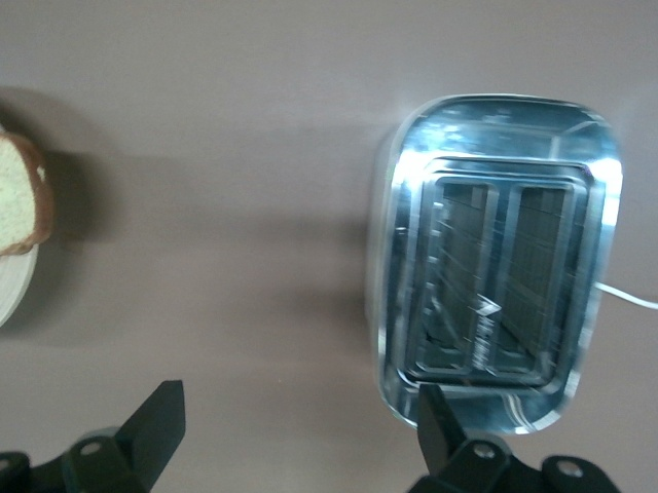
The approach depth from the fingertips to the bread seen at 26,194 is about 263 mm.
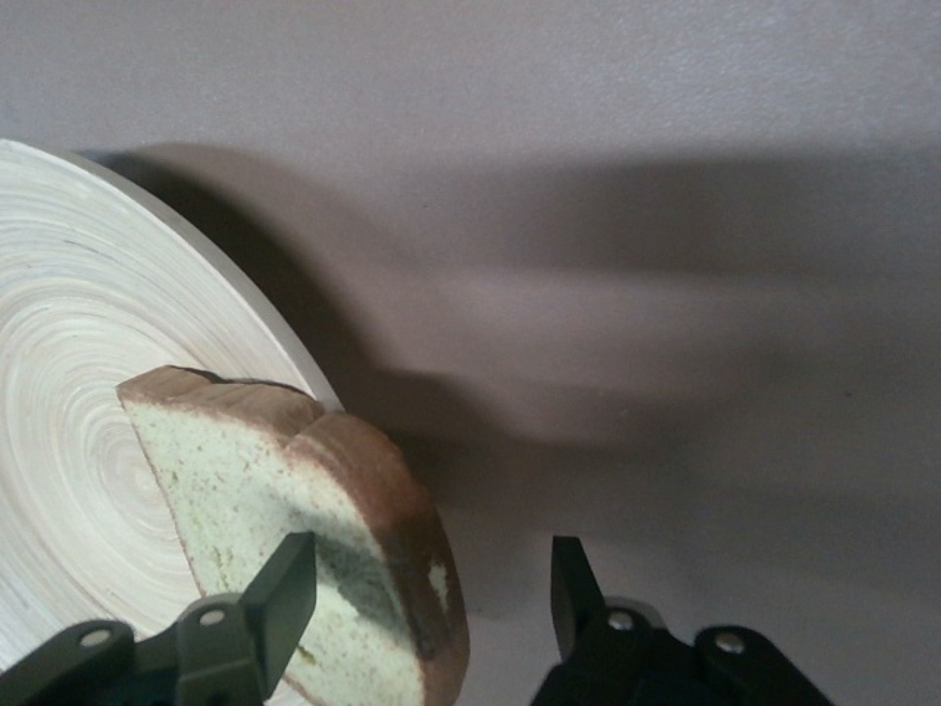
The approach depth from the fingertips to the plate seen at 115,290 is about 54 mm.
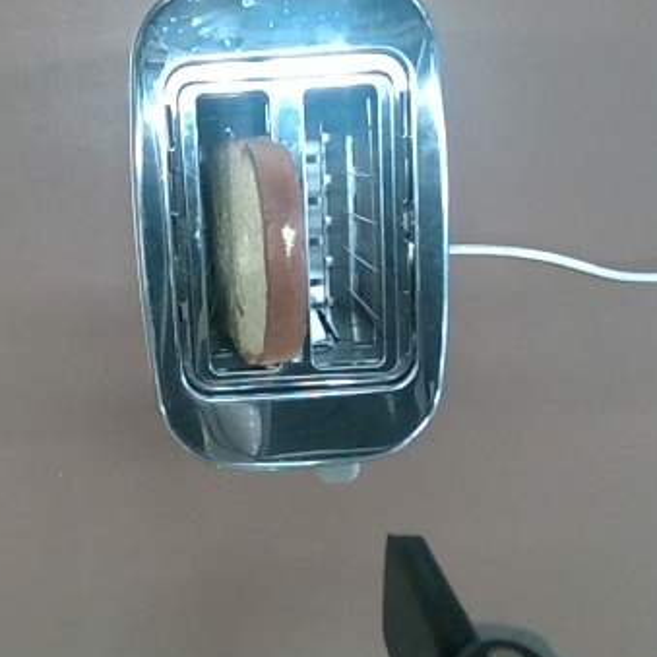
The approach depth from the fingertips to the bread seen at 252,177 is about 173 mm.
